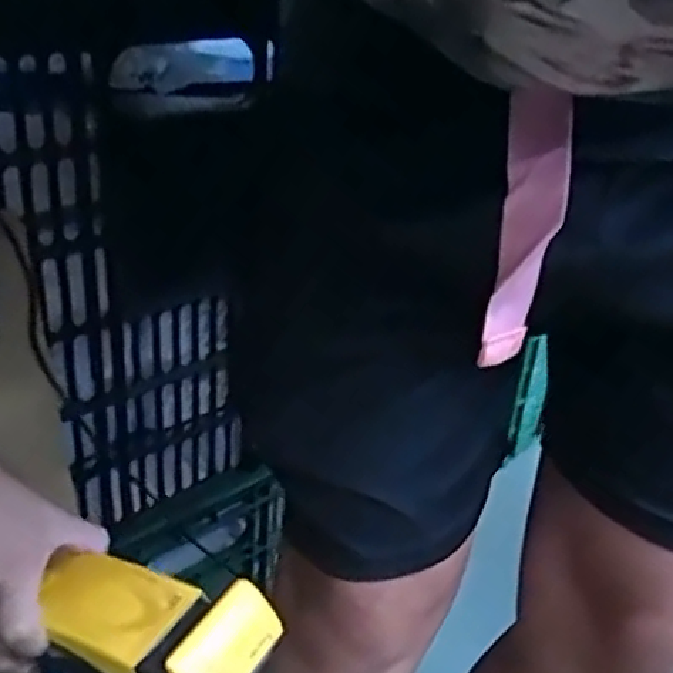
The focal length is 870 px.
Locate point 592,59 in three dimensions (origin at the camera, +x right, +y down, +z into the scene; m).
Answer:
(0.090, -0.096, 0.338)

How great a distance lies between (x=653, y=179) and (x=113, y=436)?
0.42 metres

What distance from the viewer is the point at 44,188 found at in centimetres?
57.5

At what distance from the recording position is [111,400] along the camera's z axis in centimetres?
66.2

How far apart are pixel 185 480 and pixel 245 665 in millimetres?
347

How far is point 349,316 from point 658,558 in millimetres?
230

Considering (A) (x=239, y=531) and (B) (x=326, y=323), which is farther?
(A) (x=239, y=531)

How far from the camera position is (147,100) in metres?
0.61

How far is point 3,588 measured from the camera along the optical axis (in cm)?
43.2

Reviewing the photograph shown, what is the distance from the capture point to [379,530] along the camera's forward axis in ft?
1.64

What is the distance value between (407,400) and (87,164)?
27.1 cm

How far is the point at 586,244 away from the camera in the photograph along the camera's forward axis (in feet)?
1.61

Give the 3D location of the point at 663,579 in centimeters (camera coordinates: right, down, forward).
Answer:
(19.1, 14.4, 50.6)

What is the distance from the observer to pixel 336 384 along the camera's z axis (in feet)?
1.68

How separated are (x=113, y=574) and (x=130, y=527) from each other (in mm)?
246

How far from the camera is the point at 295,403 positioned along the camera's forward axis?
520mm

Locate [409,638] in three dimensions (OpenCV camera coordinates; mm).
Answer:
(46, 190, 529)

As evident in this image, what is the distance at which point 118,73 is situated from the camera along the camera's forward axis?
590 mm

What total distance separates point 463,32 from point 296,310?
0.21m
